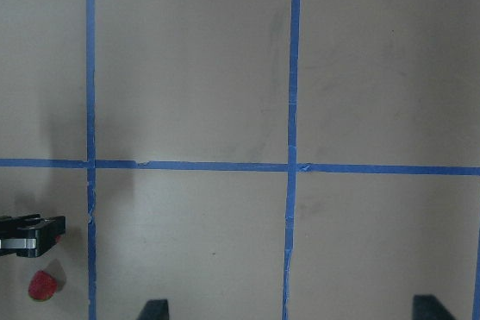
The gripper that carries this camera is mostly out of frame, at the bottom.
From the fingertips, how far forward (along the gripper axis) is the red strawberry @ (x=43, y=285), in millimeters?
The red strawberry @ (x=43, y=285) is 297 mm ahead.
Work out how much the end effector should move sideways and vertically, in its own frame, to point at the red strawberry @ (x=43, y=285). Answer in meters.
It's 0.269 m to the left and 0.120 m down in the gripper's frame.
